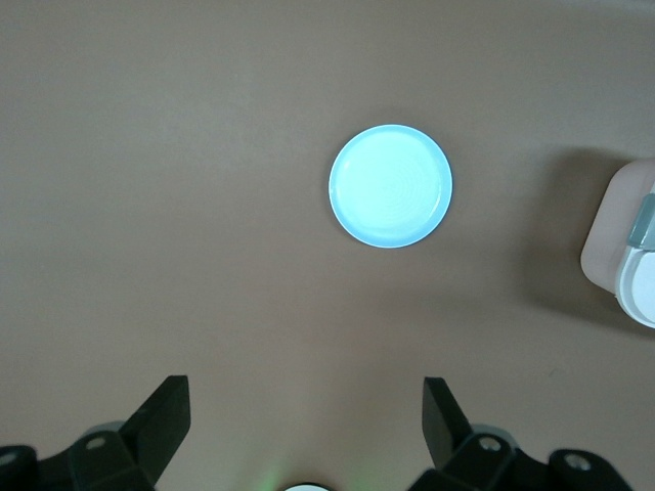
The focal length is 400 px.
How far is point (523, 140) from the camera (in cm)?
59.6
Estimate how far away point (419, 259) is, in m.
0.64
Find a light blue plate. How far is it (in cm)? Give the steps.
Pixel: (390, 176)
Endpoints: (329, 186), (451, 186)
Apparent size = 451 - 329 = 122 px
Physical size ≈ 18.6 cm
Distance = focal length × physical size / apparent size = 400 × 18.6 / 122 = 61.0 cm
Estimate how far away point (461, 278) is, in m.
0.64
